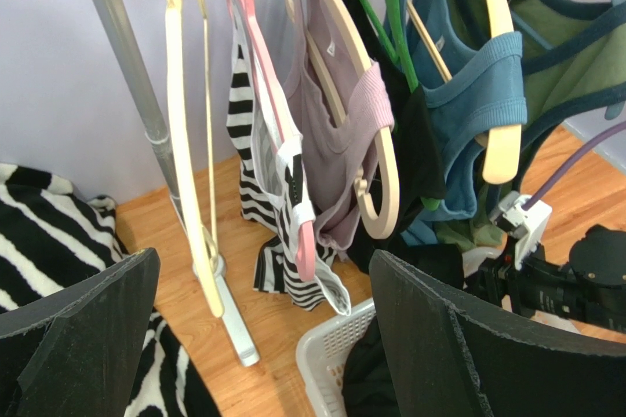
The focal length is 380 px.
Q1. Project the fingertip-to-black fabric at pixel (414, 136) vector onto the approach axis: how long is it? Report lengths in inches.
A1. 7.4 inches

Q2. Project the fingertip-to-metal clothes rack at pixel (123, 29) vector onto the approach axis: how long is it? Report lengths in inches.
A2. 8.1 inches

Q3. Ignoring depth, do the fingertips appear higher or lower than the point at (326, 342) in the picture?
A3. higher

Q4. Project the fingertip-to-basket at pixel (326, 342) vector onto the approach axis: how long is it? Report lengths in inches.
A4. 4.8 inches

